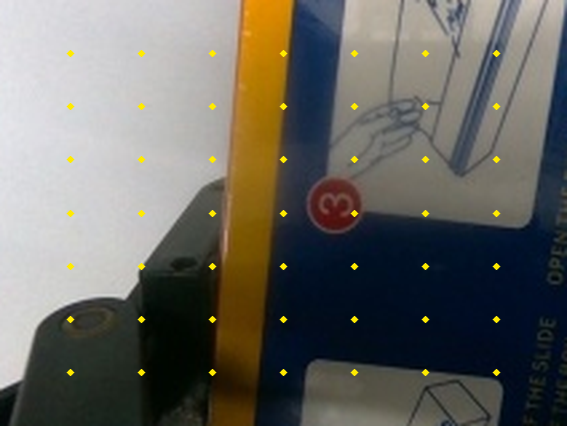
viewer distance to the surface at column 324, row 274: 70 millimetres
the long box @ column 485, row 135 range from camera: 63 millimetres
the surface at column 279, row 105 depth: 67 millimetres
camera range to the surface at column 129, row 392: 63 millimetres
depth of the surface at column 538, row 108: 61 millimetres
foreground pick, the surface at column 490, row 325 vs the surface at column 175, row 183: The surface at column 490, row 325
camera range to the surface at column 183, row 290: 77 millimetres
